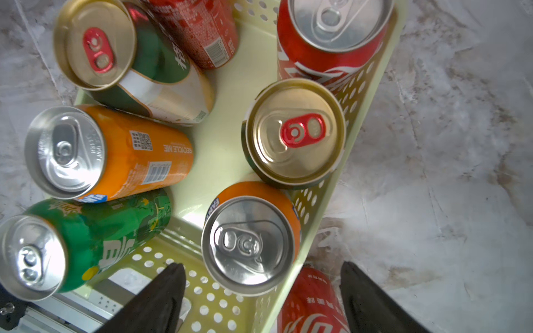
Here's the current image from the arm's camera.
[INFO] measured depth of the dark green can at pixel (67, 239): 12.1 cm.
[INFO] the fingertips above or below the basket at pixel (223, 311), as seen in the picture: Above.
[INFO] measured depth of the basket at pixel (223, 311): 18.6 cm.
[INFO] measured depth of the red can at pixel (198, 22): 14.4 cm.
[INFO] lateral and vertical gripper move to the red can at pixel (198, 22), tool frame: Left 5.1 cm, up 11.6 cm.
